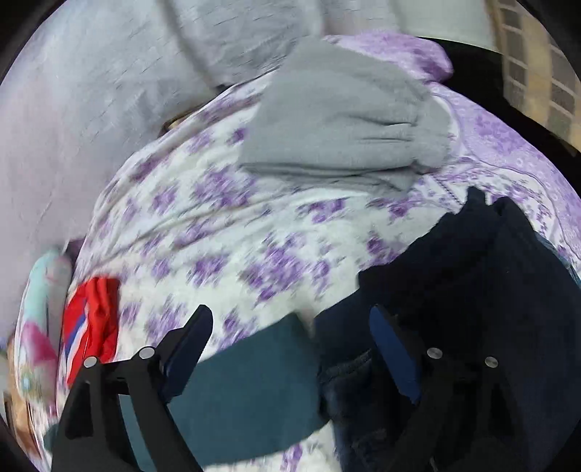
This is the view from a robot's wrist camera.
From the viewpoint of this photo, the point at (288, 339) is 17.7cm away.
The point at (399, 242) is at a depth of 19.6cm.
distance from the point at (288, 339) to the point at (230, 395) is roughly 7.4cm
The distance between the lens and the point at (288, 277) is 21.4cm.
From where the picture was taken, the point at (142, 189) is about 30.1cm away.
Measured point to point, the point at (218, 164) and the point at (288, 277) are 20.2cm apart.
